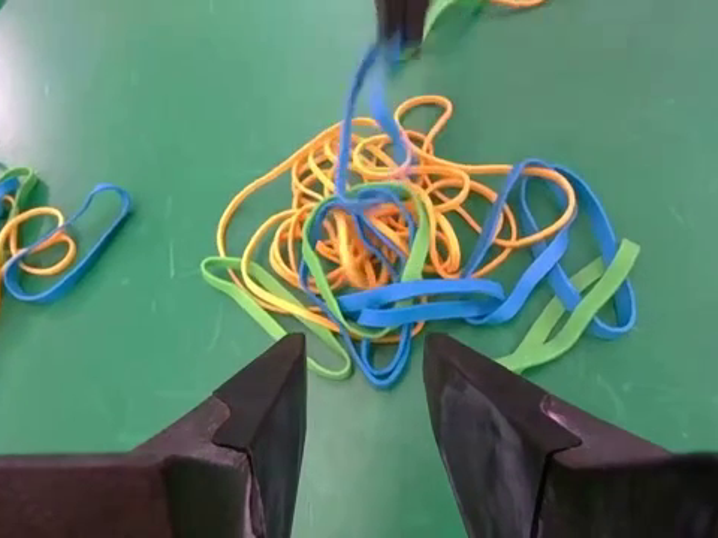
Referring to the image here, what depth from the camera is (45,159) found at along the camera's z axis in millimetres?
272

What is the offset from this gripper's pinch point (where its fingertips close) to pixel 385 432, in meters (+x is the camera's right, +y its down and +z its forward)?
(0.008, 0.039, 0.064)

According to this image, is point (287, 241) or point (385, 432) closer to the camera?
point (385, 432)

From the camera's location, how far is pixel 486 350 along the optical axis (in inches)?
7.23

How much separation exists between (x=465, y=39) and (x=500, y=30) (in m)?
0.018

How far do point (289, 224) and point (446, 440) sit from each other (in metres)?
0.139

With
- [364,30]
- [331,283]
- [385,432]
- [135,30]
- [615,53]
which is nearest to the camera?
[385,432]

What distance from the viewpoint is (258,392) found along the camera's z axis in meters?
0.074

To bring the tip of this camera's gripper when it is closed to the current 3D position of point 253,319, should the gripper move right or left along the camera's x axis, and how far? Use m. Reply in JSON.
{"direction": "left", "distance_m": 0.046}

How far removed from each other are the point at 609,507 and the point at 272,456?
4.2cm

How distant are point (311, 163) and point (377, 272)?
0.061 metres

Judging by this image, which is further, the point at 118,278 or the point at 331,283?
the point at 118,278

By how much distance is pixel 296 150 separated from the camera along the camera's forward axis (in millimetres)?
245

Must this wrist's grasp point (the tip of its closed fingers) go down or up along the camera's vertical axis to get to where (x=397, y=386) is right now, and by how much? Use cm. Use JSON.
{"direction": "down", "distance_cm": 2.4}

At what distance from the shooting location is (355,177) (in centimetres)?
21.9

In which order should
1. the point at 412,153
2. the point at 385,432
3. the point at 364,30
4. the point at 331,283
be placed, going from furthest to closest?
the point at 364,30 → the point at 412,153 → the point at 331,283 → the point at 385,432

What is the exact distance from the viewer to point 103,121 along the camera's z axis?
28.0cm

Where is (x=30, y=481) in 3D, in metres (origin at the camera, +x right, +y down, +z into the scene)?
(-0.024, 0.016, 0.033)

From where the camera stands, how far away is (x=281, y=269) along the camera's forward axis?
203mm

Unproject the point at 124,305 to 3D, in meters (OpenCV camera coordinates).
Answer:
(-0.109, 0.017, 0.216)

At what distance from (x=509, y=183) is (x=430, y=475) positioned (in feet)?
0.387

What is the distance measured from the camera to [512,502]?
69 millimetres

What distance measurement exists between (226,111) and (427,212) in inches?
5.66

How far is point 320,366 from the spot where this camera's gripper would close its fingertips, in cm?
7.9

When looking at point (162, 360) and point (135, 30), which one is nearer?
point (162, 360)

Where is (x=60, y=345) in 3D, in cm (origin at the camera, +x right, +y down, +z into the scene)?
(-13.7, 3.5, 21.0)

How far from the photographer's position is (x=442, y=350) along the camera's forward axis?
97 mm
